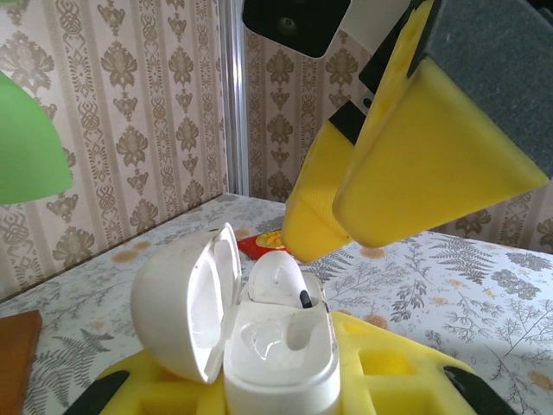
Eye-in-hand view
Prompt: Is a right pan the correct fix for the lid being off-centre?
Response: No.

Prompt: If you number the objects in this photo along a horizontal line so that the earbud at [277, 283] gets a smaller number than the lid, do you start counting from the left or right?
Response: Right.

